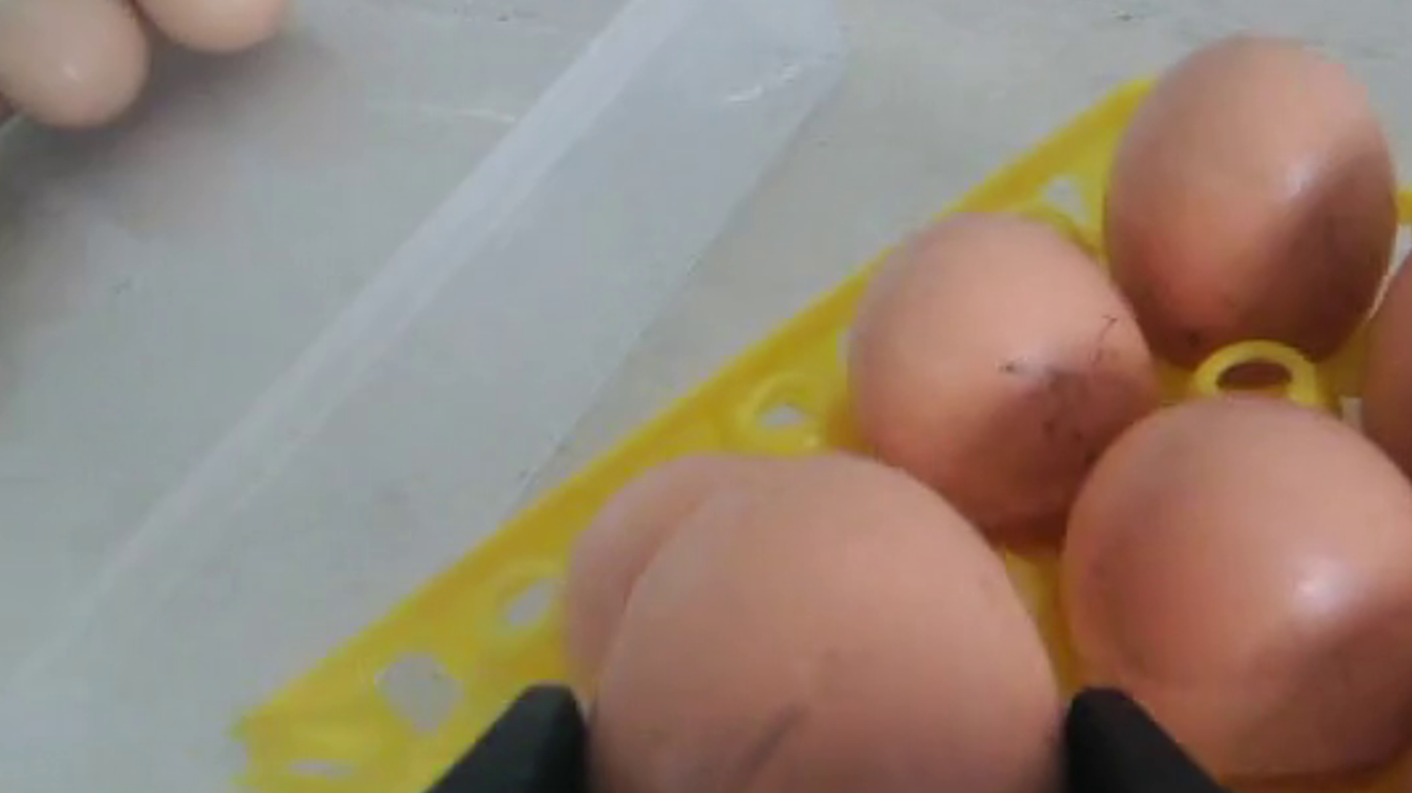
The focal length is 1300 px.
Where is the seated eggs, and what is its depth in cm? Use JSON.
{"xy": [1256, 197], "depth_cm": 17.7}
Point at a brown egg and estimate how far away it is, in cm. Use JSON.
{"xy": [821, 783], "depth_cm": 9.2}
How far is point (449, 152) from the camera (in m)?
0.352
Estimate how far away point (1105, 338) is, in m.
0.171
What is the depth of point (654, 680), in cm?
9.8
